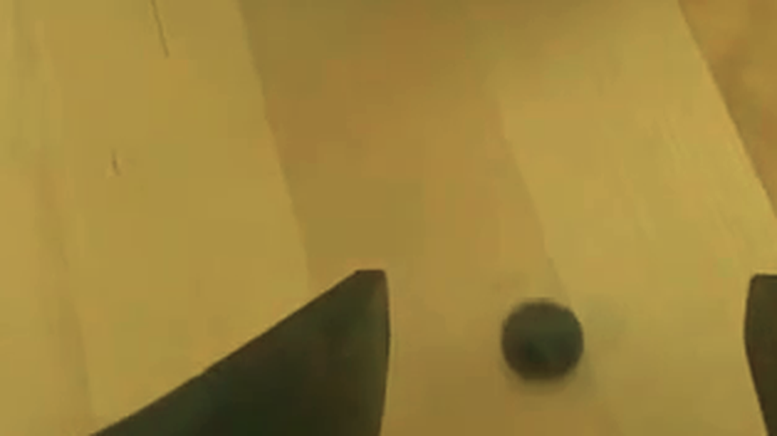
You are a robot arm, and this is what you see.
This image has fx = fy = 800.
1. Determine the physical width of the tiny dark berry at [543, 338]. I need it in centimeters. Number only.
1.6
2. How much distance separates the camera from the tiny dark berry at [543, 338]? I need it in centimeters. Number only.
15.4
